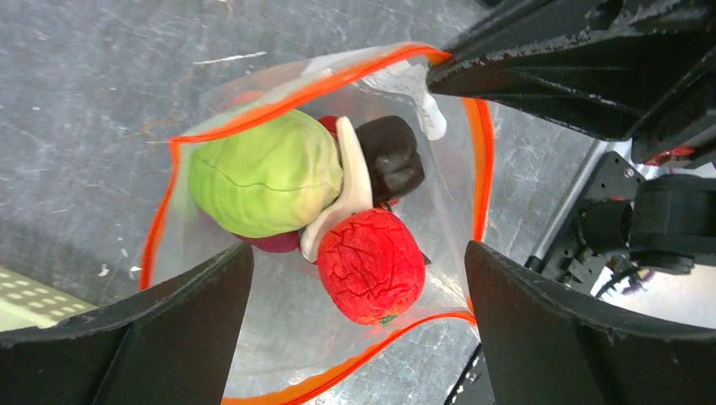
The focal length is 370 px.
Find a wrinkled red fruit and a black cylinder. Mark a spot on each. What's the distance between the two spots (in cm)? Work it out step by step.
Wrinkled red fruit: at (371, 263), depth ≈ 20.6 cm
Black cylinder: at (604, 225), depth ≈ 39.9 cm
Difference across the image ≈ 26.1 cm
Depth difference = 39.9 - 20.6 = 19.3 cm
Total distance = sqrt(difference across the image^2 + depth difference^2) = sqrt(26.1^2 + 19.3^2) = 32.5 cm
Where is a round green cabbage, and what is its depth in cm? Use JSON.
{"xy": [264, 172], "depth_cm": 20.4}
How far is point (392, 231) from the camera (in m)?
0.216
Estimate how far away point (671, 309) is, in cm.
46.7
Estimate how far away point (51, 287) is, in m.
0.310
